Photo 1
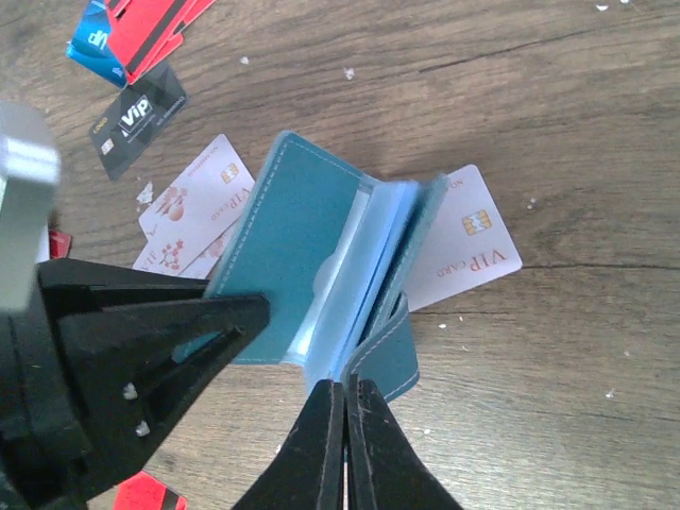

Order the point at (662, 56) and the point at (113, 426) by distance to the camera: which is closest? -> The point at (113, 426).
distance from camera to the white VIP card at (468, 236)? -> Approximately 19.4 centimeters.
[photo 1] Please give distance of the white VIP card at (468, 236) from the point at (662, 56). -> Approximately 10.7 centimeters.
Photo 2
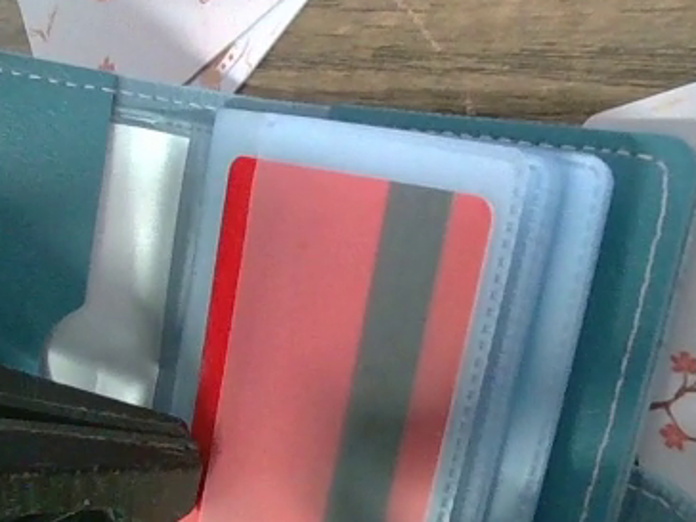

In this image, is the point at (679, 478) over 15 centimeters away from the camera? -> Nope.
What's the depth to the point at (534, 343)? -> Approximately 9.2 centimeters.
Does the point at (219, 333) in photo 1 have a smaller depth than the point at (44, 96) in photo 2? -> Nope.
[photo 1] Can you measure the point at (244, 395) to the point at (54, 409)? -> Approximately 14.1 centimeters.
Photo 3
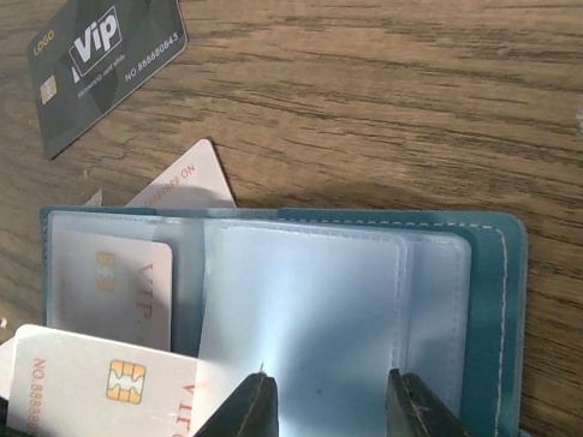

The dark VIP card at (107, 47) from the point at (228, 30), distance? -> Approximately 5.9 centimeters.
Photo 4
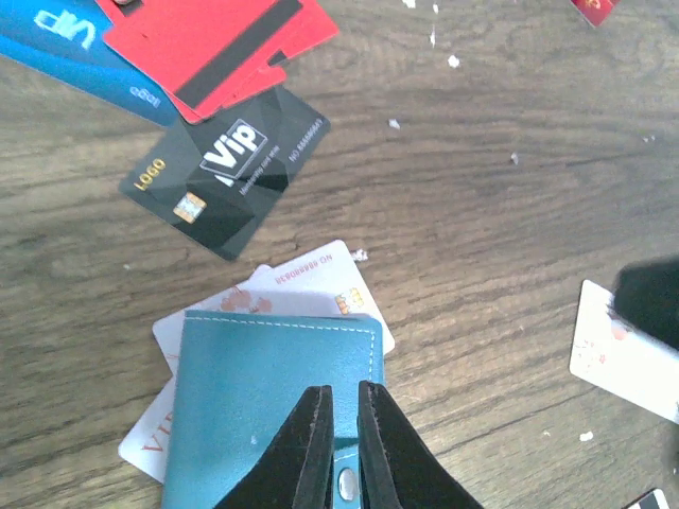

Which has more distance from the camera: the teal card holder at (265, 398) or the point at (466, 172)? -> The point at (466, 172).
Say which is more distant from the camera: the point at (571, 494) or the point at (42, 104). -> The point at (571, 494).
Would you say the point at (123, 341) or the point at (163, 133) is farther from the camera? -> The point at (163, 133).
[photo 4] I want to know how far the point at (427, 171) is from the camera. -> Approximately 21.3 centimeters.
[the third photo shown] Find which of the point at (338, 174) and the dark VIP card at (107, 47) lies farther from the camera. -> The dark VIP card at (107, 47).
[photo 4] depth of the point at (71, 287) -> Approximately 14.9 centimeters.
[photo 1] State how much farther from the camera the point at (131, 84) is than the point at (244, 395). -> Approximately 6.6 centimeters.
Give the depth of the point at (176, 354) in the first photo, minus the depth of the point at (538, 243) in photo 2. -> 7.4 centimeters.
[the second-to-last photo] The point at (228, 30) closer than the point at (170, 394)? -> Nope.
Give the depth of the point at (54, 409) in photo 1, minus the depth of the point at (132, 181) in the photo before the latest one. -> -6.1 centimeters.
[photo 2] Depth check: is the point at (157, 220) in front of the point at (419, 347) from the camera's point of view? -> Nope.
